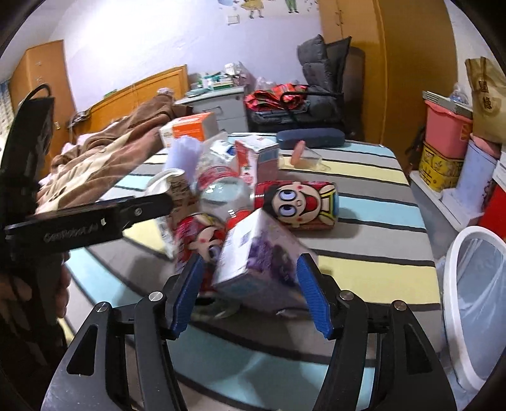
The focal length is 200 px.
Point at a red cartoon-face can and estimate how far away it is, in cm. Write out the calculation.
Location: (301, 204)
Edges: (254, 204), (338, 205)
Apparent size = sqrt((338 - 254)^2 + (205 - 204)^2) = 84 px
Real size: about 8.1 cm
Distance from the camera = focal length * real size / apparent size = 200 * 8.1 / 84 = 19.3 cm
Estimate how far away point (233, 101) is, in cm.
90.2
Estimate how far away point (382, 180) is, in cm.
24.9
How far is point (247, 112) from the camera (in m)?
0.94
